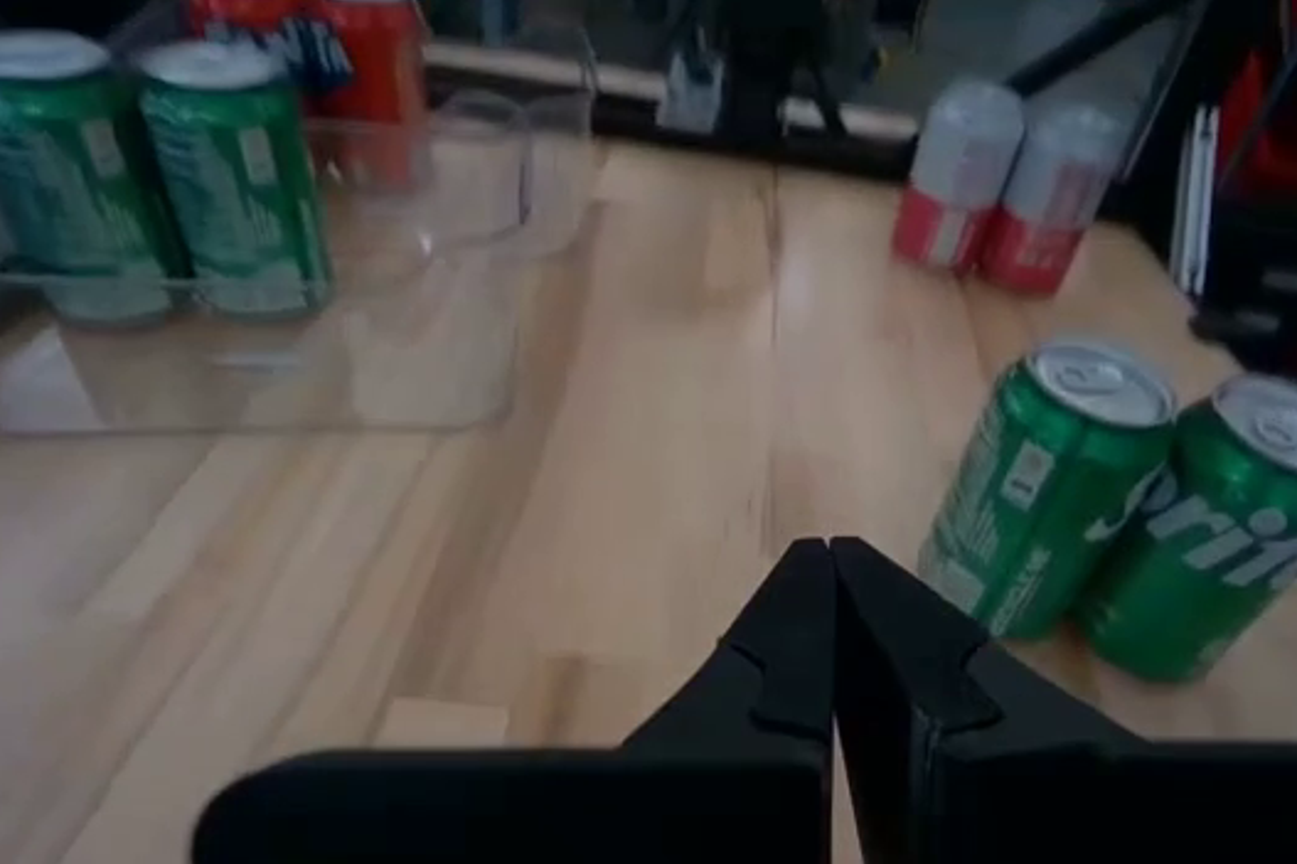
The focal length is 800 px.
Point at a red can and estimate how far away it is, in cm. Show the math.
Location: (365, 28)
Edge pixels: (316, 91), (424, 85)
Size in pixels = sqrt((424 - 316)^2 + (91 - 85)^2) = 108 px
True size ≈ 6.7 cm
Distance from the camera = focal length * true size / size in pixels = 800 * 6.7 / 108 = 49.6 cm
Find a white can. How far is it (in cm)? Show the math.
Location: (973, 134)
Edge pixels: (929, 265), (989, 85)
Size in pixels = sqrt((989 - 929)^2 + (265 - 85)^2) = 190 px
True size ≈ 12.5 cm
Distance from the camera = focal length * true size / size in pixels = 800 * 12.5 / 190 = 52.6 cm
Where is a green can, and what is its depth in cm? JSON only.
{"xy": [1251, 503], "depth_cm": 26.8}
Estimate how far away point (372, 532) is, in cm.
33.7
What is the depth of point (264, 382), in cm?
39.3
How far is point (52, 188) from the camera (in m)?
0.34
